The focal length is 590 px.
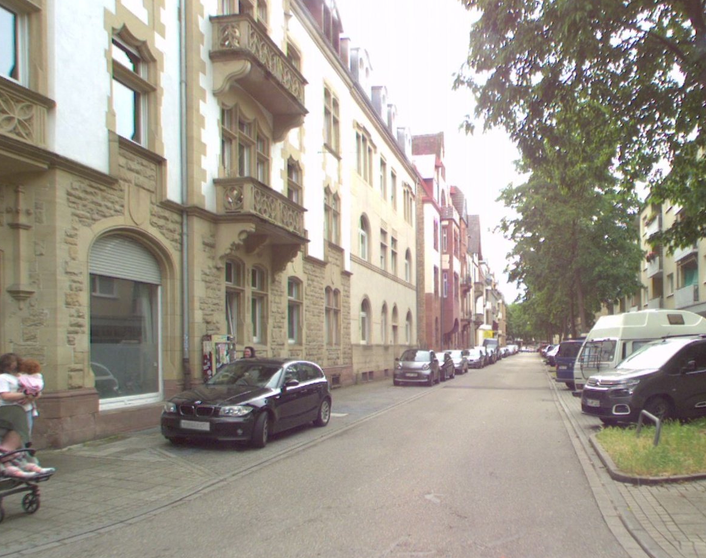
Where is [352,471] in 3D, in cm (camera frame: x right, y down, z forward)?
(2, 252, 765)

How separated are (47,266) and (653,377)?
10474 mm

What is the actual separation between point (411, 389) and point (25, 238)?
14962 millimetres

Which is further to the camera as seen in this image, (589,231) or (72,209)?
(589,231)

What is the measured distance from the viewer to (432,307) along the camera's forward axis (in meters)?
43.0

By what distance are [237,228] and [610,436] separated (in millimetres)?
9378

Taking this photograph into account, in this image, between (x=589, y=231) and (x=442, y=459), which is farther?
(x=589, y=231)

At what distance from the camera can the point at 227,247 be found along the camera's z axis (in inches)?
561

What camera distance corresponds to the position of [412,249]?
36.7 meters

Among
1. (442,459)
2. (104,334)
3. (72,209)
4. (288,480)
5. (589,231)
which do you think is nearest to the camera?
(288,480)

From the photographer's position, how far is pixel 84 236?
36.0 feet

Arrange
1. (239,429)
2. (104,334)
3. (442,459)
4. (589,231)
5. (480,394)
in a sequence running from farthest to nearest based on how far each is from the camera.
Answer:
(589,231), (480,394), (104,334), (239,429), (442,459)

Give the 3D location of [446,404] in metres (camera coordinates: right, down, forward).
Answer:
(2.85, 3.68, 16.96)

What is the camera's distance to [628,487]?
5922mm

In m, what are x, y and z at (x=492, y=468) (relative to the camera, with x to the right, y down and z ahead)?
(1.86, 2.49, 7.40)

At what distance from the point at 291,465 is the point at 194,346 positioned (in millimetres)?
5591

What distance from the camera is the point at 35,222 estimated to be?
10.3 metres

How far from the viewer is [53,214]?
10.4 metres

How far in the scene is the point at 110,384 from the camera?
11842mm

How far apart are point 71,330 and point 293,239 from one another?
270 inches

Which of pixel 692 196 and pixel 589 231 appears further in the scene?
pixel 589 231

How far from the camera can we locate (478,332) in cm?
7613

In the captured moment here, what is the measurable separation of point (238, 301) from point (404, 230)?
20.3 m
